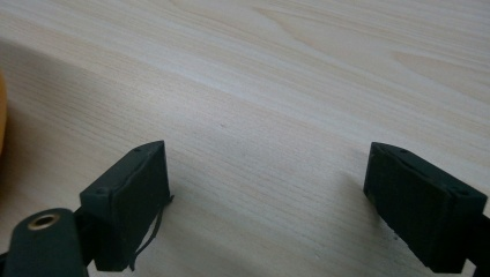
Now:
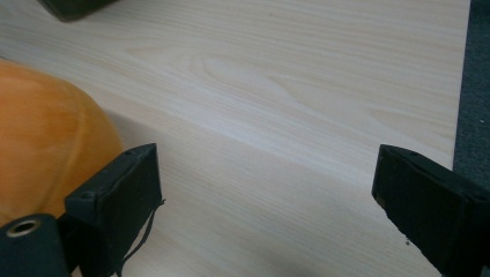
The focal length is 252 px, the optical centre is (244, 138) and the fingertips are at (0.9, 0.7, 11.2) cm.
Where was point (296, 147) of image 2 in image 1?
[293, 96]
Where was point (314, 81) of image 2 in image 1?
[317, 16]
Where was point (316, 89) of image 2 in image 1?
[319, 25]
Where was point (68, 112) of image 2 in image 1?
out of view
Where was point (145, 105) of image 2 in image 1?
[72, 37]
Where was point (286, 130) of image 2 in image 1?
[278, 75]
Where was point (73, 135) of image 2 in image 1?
out of view
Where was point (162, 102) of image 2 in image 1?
[101, 34]
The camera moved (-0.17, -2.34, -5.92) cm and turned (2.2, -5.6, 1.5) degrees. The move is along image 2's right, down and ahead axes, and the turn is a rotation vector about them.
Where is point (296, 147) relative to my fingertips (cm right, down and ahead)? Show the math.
Match in image 1: (293, 96)
Lens distortion: small
Without the rotation = (293, 96) rotated by (-2.2, 5.6, -1.5) degrees = (318, 103)
Shift in y = 103 - 147 = -44 px
Pixels from centre = 103 - 138 = -35 px
Depth = (focal length * move down - pixels from centre * move ahead) / shift = (252 * (-2.34) - (-35) * (-5.92)) / (-44) = (-589.68 - 207.2) / (-44) = -796.88 / (-44) = 18.1 cm
Right of the camera = (x - centre x) * depth / focal length = (296 - 244) * 18.1 / 252 = 3.7 cm
Down from the camera = (y - centre y) * depth / focal length = (147 - 138) * 18.1 / 252 = 0.6 cm
Offset = (right, down, depth) - fingertips = (3.7, 0.6, 18.1) - (0.9, 0.7, 11.2) = (2.8, -0.1, 6.9) cm
If I closed now, would that point be between the fingertips? no
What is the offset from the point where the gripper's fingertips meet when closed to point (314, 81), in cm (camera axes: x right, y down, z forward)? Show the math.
Match in image 1: (317, 16)
Lens distortion: small
Without the rotation = (317, 16) rotated by (-2.2, 5.6, -1.5) degrees = (340, 22)
Shift in y = 22 - 81 = -59 px
Pixels from centre = 22 - 138 = -116 px
Depth = (focal length * move down - pixels from centre * move ahead) / shift = (252 * (-2.34) - (-116) * (-5.92)) / (-59) = (-589.68 - 686.72) / (-59) = -1276.4 / (-59) = 21.6 cm
Right of the camera = (x - centre x) * depth / focal length = (314 - 244) * 21.6 / 252 = 6.0 cm
Down from the camera = (y - centre y) * depth / focal length = (81 - 138) * 21.6 / 252 = -4.9 cm
Offset = (right, down, depth) - fingertips = (6.0, -4.9, 21.6) - (0.9, 0.7, 11.2) = (5.1, -5.6, 10.4) cm
If I closed now, would that point be between the fingertips? no
